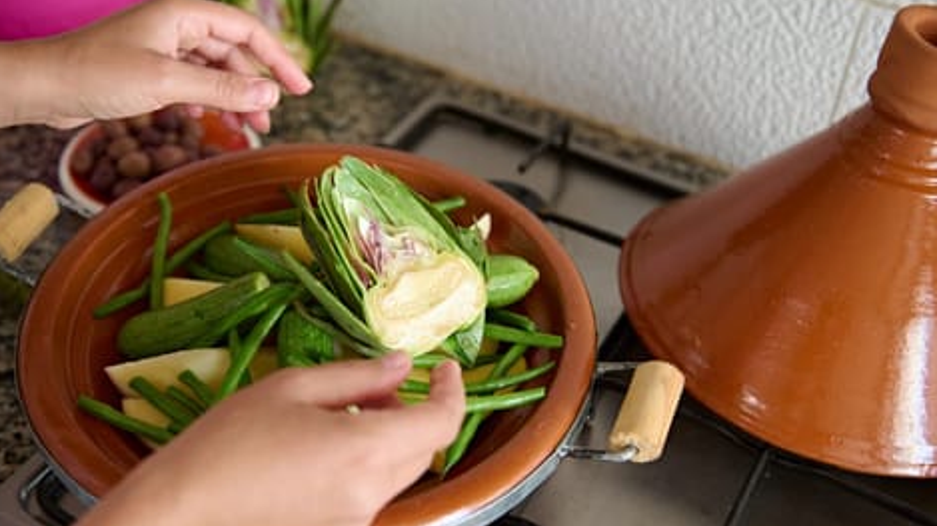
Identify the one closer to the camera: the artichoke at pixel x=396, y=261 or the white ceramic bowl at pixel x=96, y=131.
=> The artichoke sits closer.
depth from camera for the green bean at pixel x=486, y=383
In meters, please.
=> It's roughly 0.761 meters from the lens.
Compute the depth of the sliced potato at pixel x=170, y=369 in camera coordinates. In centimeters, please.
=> Approximately 76.5 centimeters.
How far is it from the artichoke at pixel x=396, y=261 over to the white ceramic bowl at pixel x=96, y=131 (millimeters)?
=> Looks like 288 millimeters.
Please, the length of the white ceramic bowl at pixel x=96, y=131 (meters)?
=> Somewhere around 0.114 meters.
